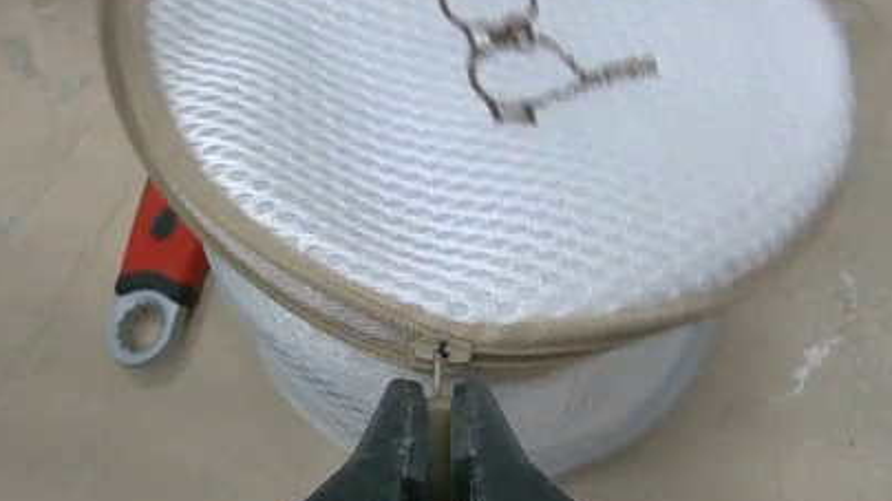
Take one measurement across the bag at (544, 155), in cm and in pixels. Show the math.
True size ≈ 13.9 cm
Opposite edges: (115, 101), (827, 192)
Size in the image = √((827 − 115)² + (192 − 101)²) = 718 px
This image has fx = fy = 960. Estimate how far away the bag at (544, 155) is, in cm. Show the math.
Distance from the camera = focal length × true size ÷ size in the image = 960 × 13.9 ÷ 718 = 18.6 cm
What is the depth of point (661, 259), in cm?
16.8
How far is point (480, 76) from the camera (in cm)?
18.7
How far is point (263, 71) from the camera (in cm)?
18.5
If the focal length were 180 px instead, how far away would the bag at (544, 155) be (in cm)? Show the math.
Distance from the camera = focal length × true size ÷ size in the image = 180 × 13.9 ÷ 718 = 3.5 cm
